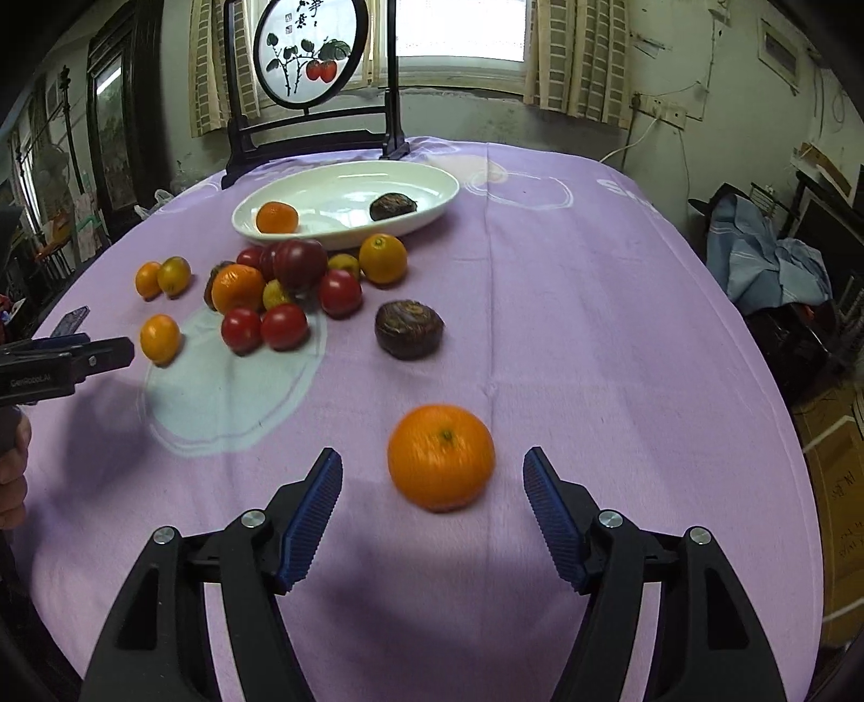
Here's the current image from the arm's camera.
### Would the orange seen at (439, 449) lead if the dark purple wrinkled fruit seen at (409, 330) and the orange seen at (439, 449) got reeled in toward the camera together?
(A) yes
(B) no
A

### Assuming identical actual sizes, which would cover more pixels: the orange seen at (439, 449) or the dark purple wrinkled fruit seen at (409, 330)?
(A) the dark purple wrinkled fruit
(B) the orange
B

